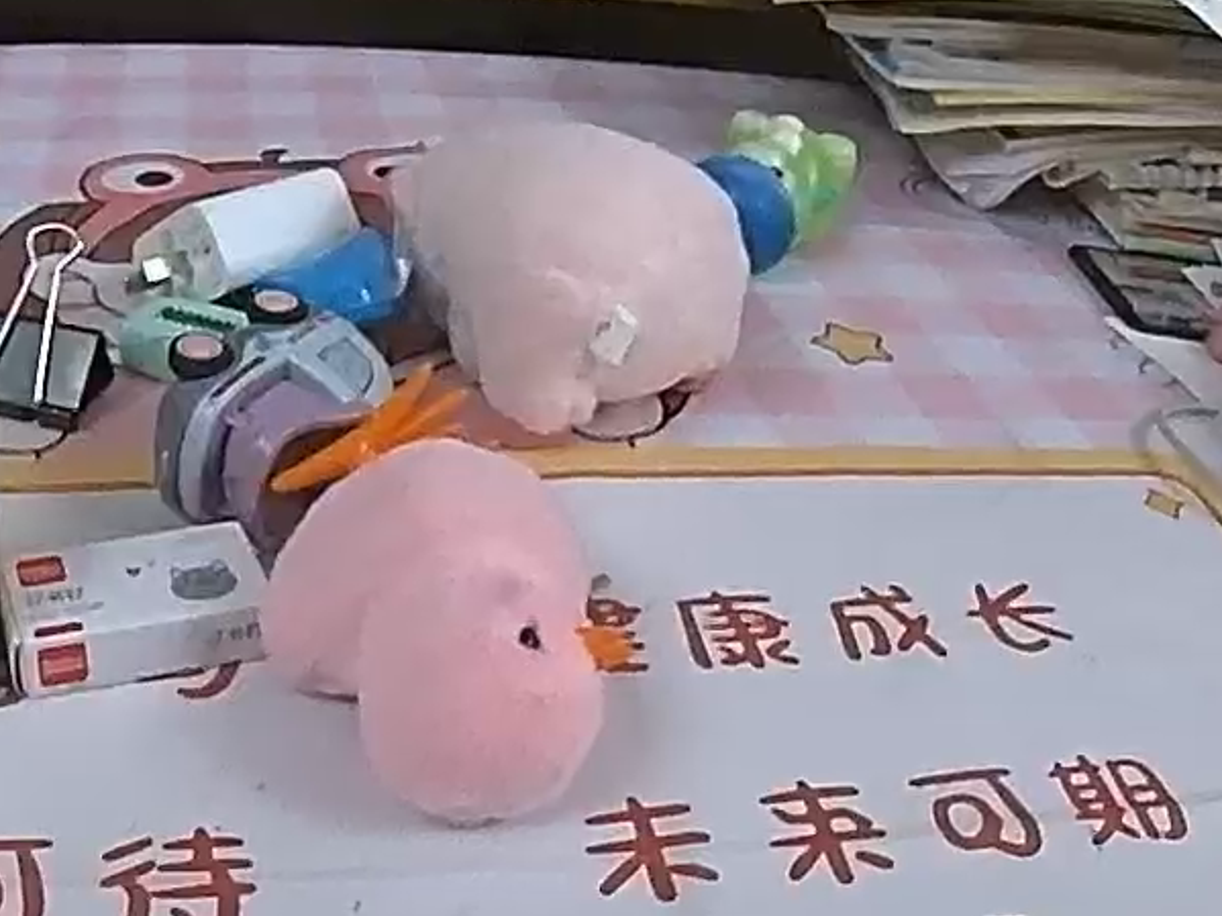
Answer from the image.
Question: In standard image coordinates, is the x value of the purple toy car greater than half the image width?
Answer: no

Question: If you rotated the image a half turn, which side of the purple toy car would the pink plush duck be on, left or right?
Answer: left

